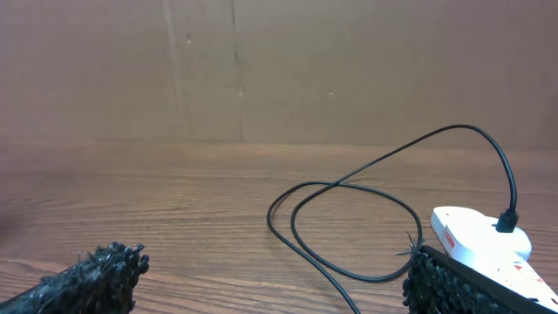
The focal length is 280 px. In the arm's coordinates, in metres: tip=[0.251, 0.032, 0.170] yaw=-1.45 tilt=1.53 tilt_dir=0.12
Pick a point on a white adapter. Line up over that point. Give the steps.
White adapter: pixel (493, 251)
Spot straight below the gripper: below the picture
Offset right in the picture ≈ 0.200 m
Offset up in the picture ≈ 0.130 m
Picture right, in the arm's axes = (cos(yaw), sin(yaw)) = (cos(-1.45), sin(-1.45)) = (0.121, -0.993)
Picture up, in the arm's axes = (-sin(yaw), cos(yaw)) = (0.993, 0.121)
Move = offset right × picture right + offset up × picture up = 0.200 × (0.121, -0.993) + 0.130 × (0.993, 0.121) = (0.153, -0.183) m
Target = tip + move = (0.251, 0.032) + (0.153, -0.183) = (0.404, -0.151) m
Distance to move = √(0.153² + (-0.183)²) = 0.239 m
Lined up before moving (within 0.02 m)? 0.239 ≥ 0.02, so no
